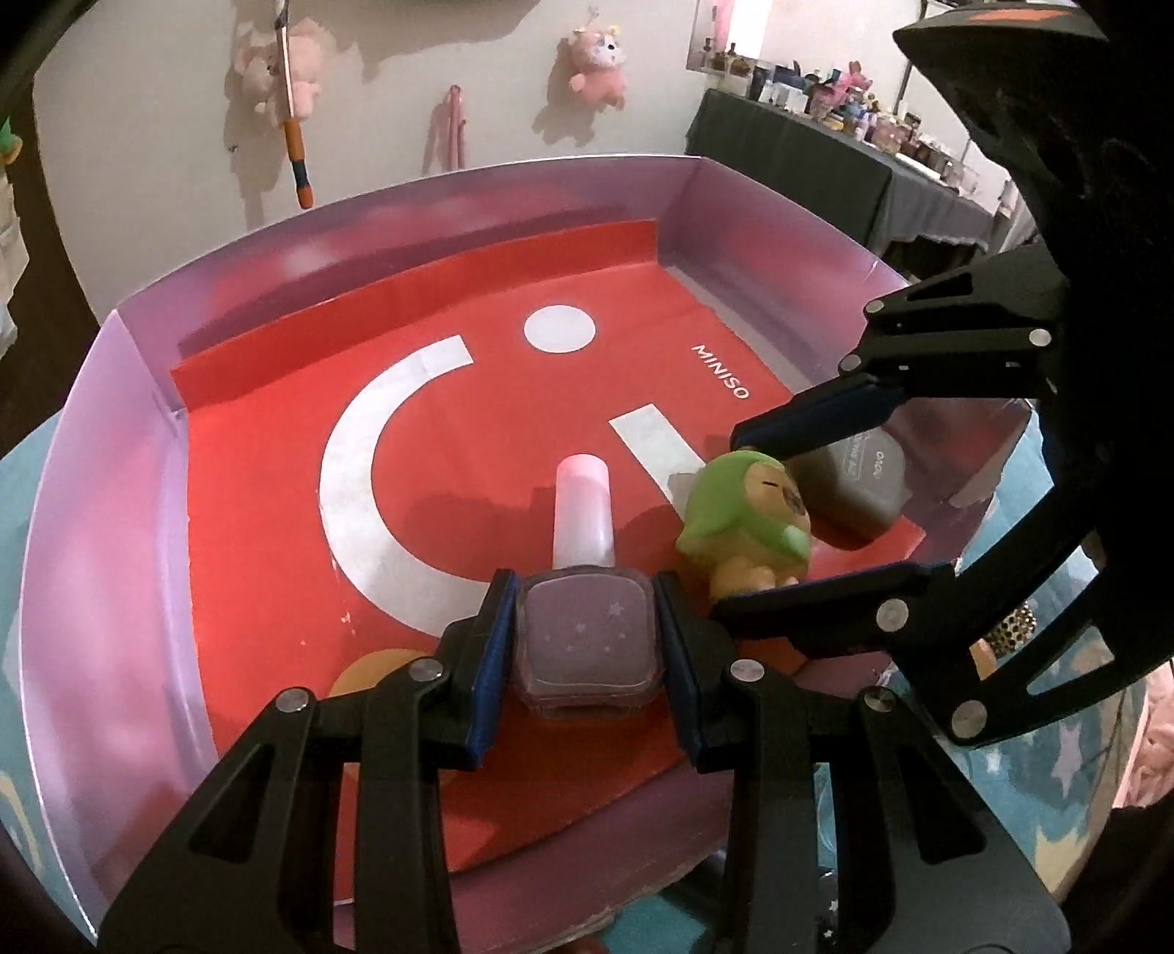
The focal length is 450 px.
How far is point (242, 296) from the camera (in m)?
0.14
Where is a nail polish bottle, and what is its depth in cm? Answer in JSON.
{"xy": [585, 647], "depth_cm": 9.6}
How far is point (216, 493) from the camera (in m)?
0.13
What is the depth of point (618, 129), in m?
1.02
